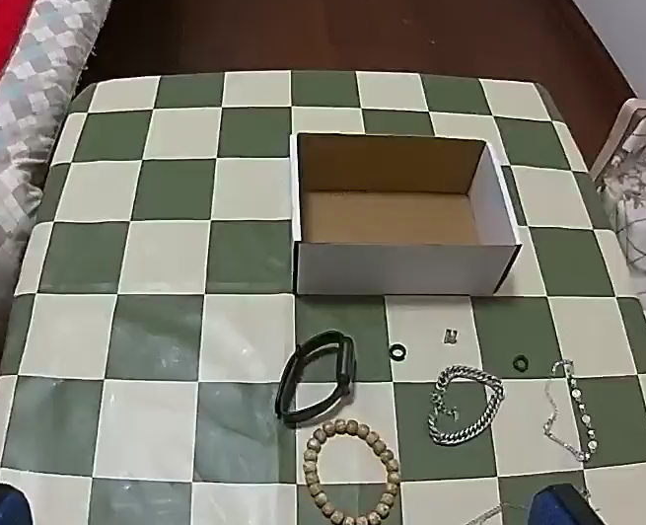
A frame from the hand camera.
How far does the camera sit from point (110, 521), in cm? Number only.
38.2
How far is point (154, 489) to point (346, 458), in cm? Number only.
14.2
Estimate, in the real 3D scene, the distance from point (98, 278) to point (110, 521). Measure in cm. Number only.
21.2
